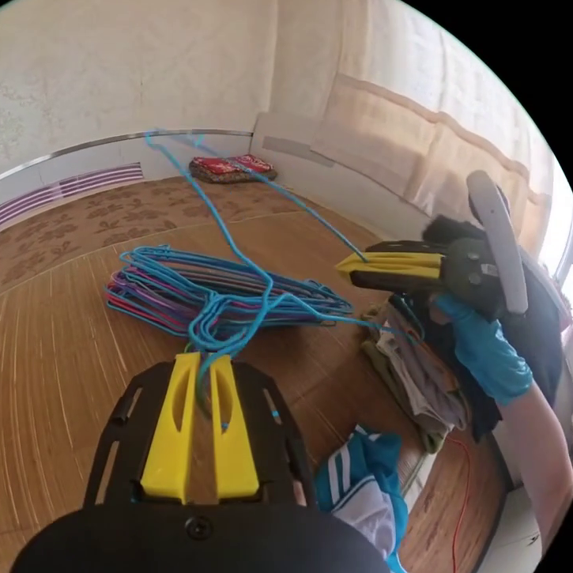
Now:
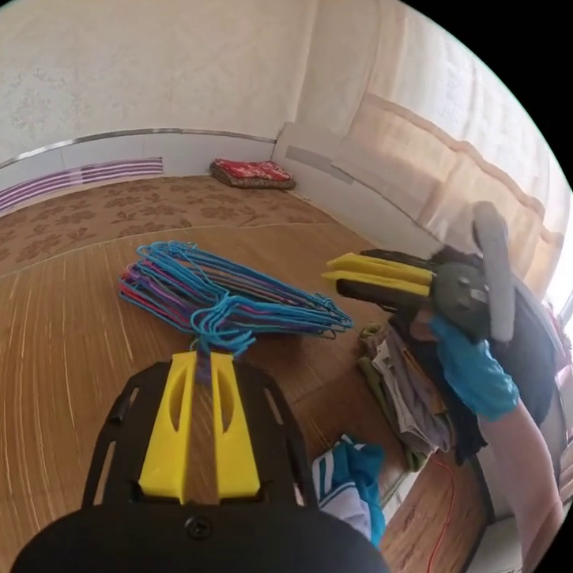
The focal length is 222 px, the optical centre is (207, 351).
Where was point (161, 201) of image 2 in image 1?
[143, 206]
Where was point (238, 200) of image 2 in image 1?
[220, 196]
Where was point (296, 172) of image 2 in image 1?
[276, 162]
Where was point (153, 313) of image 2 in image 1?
[144, 320]
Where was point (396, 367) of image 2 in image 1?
[402, 349]
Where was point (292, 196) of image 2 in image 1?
[274, 186]
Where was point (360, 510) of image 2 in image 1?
[382, 505]
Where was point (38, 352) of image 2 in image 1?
[30, 373]
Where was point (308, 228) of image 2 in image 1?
[294, 216]
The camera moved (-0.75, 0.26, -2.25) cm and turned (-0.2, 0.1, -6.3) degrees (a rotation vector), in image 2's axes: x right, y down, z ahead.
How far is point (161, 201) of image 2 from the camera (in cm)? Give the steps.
Same point in image 1: (143, 206)
Lens distortion: too large to triangulate
Depth ≈ 95.7 cm
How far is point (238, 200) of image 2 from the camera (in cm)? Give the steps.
Same point in image 1: (220, 196)
Lens distortion: too large to triangulate
Depth ≈ 106.7 cm
